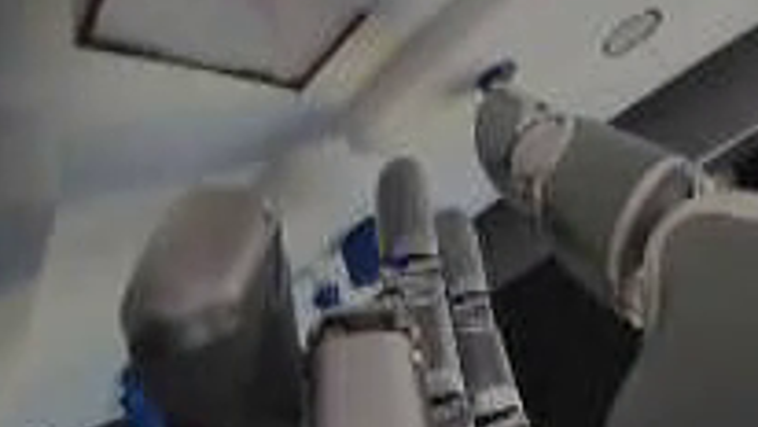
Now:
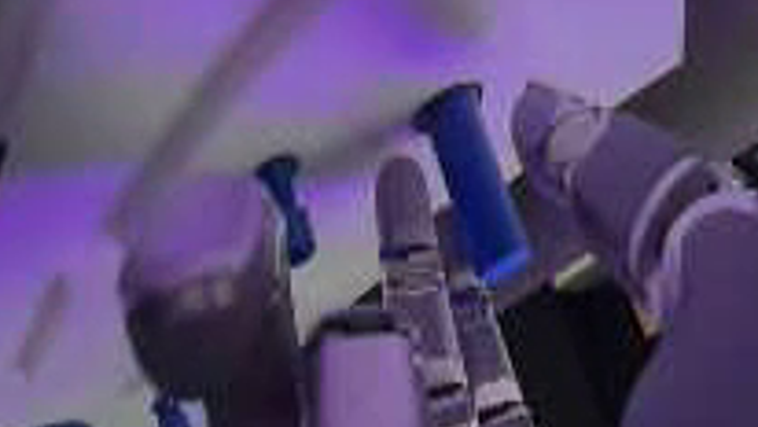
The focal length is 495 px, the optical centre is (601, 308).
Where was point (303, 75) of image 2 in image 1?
out of view
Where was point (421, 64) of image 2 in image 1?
out of view
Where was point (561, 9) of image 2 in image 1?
out of view
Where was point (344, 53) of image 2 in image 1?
out of view
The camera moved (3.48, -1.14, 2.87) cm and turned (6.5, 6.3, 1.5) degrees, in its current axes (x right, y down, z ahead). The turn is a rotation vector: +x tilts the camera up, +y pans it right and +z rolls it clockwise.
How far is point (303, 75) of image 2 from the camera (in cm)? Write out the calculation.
In image 1: out of view, so can't triangulate
Depth ≈ 9.1 cm
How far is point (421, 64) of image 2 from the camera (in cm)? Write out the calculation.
In image 1: out of view, so can't triangulate
Depth ≈ 11.5 cm
